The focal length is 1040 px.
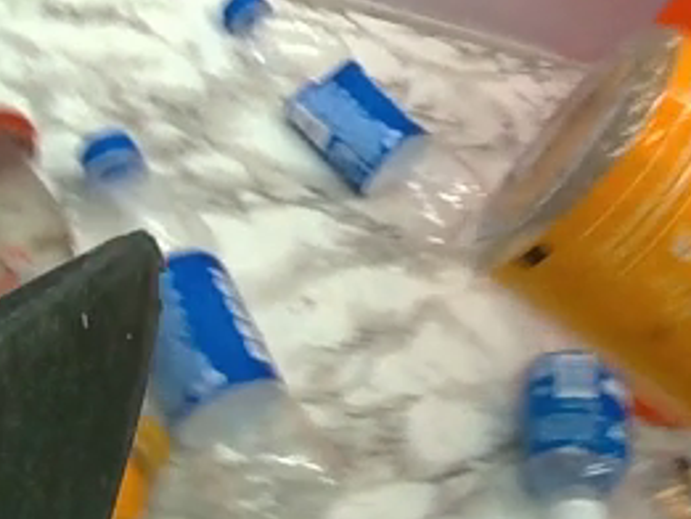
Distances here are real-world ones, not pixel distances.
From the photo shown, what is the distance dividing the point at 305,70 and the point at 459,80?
0.550ft

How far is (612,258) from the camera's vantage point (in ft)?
0.596

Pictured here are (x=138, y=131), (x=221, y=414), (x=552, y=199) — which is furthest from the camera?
(x=138, y=131)

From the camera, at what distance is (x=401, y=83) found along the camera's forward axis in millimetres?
808

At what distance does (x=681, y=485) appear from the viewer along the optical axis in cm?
66.3

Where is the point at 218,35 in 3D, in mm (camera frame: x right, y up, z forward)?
(-87, 155, 728)

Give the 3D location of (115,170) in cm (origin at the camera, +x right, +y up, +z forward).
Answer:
(-11.9, 4.8, 57.1)

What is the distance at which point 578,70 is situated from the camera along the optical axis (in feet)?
3.209

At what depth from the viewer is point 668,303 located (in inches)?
7.20

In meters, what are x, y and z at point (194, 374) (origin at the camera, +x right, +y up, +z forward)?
(-0.066, -0.050, 0.491)

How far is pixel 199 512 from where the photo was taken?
1.677 feet

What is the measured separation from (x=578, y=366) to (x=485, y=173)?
0.728 ft

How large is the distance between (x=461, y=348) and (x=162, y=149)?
0.721 ft

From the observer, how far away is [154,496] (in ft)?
1.660

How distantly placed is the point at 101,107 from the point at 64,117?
1.06 inches

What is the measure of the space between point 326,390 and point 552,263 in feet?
1.353

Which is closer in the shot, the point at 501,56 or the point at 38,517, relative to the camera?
the point at 38,517

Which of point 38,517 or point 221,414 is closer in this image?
point 38,517

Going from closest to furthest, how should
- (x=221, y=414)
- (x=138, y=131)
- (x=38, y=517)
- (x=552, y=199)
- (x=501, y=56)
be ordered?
1. (x=38, y=517)
2. (x=552, y=199)
3. (x=221, y=414)
4. (x=138, y=131)
5. (x=501, y=56)

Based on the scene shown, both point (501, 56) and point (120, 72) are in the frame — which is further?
point (501, 56)

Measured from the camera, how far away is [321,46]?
774 millimetres

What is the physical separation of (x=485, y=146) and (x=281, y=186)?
21.4 cm

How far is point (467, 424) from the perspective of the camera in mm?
627
